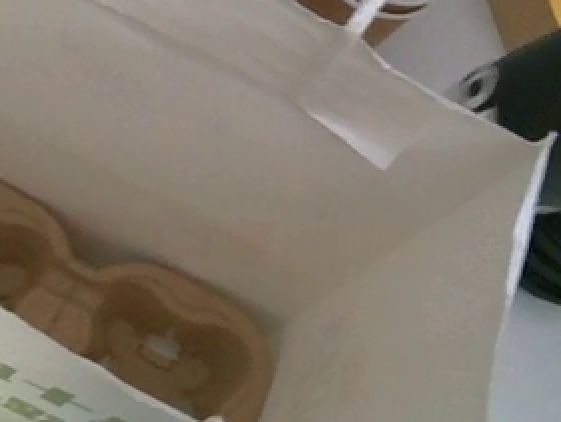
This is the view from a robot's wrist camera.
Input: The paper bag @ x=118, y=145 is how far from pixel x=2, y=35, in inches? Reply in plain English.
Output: The direct distance between pixel x=2, y=35 and the paper bag @ x=118, y=145 works out to 2.7 in.
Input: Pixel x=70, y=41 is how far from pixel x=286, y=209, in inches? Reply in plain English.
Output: The direct distance between pixel x=286, y=209 and pixel x=70, y=41 works out to 4.4 in.
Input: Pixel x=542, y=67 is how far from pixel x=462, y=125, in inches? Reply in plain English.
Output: The direct distance between pixel x=462, y=125 and pixel x=542, y=67 works out to 3.3 in.
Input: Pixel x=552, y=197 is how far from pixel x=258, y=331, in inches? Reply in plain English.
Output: The direct distance between pixel x=258, y=331 and pixel x=552, y=197 works out to 6.3 in.
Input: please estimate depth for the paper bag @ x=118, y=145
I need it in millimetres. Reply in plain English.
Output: The range from the camera to the paper bag @ x=118, y=145 is 325 mm.
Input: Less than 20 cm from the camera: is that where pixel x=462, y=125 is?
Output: No.
